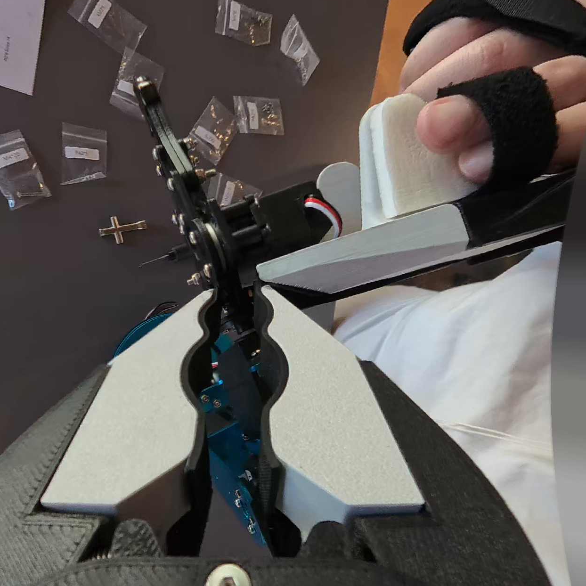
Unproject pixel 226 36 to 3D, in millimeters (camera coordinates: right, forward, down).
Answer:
(-78, 435, -277)

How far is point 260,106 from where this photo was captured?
1.488 feet

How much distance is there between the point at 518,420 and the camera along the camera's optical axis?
1.084 ft

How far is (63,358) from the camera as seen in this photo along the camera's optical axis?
337mm

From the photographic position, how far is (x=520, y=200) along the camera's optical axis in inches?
5.13

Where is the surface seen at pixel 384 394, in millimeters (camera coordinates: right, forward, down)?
(20, 88, 24)

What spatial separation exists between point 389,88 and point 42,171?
6.297ft

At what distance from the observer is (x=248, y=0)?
17.69 inches

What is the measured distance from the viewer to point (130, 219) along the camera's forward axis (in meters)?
0.376

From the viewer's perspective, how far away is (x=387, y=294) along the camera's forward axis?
0.500 m

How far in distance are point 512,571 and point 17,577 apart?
0.236 ft

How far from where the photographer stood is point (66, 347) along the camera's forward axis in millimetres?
339

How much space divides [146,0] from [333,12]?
0.230 meters

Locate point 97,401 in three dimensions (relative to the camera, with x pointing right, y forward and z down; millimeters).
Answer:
(-44, 77, 24)

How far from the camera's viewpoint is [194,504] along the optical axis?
0.233ft

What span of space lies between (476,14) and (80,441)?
0.654 ft
